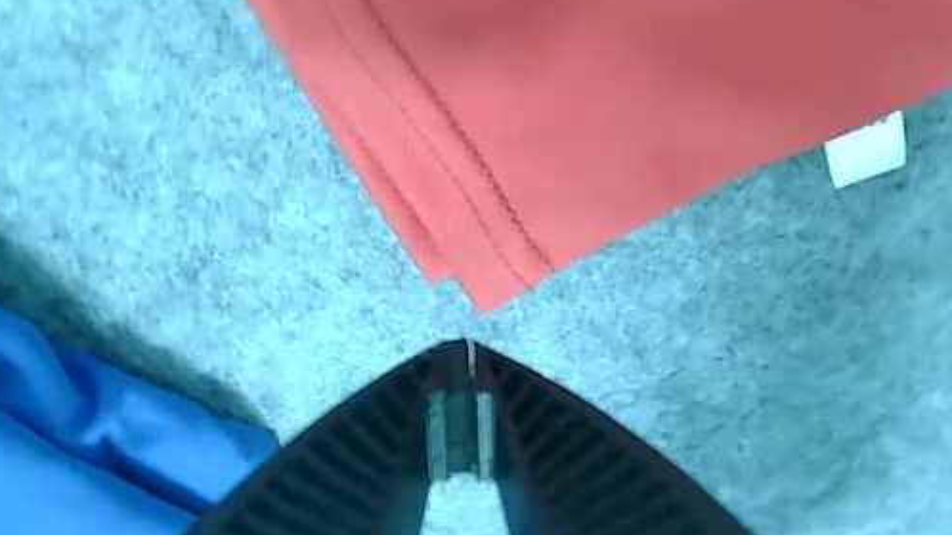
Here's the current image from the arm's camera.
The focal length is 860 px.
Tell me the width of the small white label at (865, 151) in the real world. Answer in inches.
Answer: 0.6in
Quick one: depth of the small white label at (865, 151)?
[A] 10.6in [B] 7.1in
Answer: [B] 7.1in
